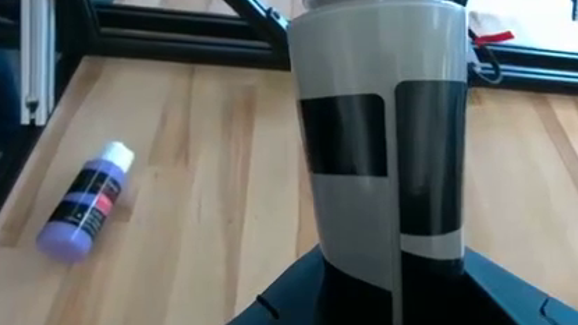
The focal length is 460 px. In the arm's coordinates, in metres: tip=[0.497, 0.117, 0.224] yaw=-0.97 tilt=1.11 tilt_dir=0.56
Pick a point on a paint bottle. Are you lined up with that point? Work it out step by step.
Paint bottle: at (66, 240)
Where the gripper would land if lowered straight down: (400, 264)
Gap right in the image ≈ -0.196 m
Gap up in the image ≈ 0.125 m
Image right, in the arm's axes = (cos(yaw), sin(yaw)) = (cos(-0.97), sin(-0.97)) = (0.565, -0.825)
Image up, in the arm's axes = (-sin(yaw), cos(yaw)) = (0.825, 0.565)
Move = gap right × image right + gap up × image up = -0.196 × (0.565, -0.825) + 0.125 × (0.825, 0.565) = (-0.008, 0.232) m
Target = tip + move = (0.497, 0.117) + (-0.008, 0.232) = (0.489, 0.349) m
Distance to move = √((-0.008)² + 0.232²) = 0.232 m
Lined up (within 0.02 m)? 0.232 ≥ 0.02, so no
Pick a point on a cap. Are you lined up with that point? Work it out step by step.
Cap: at (117, 154)
Where the gripper would land if lowered straight down: (400, 264)
Gap right in the image ≈ -0.190 m
Gap up in the image ≈ 0.210 m
Image right, in the arm's axes = (cos(yaw), sin(yaw)) = (cos(-0.97), sin(-0.97)) = (0.565, -0.825)
Image up, in the arm's axes = (-sin(yaw), cos(yaw)) = (0.825, 0.565)
Move = gap right × image right + gap up × image up = -0.190 × (0.565, -0.825) + 0.210 × (0.825, 0.565) = (0.066, 0.275) m
Target = tip + move = (0.497, 0.117) + (0.066, 0.275) = (0.563, 0.392) m
Distance to move = √(0.066² + 0.275²) = 0.283 m
Lined up (within 0.02 m)? 0.283 ≥ 0.02, so no
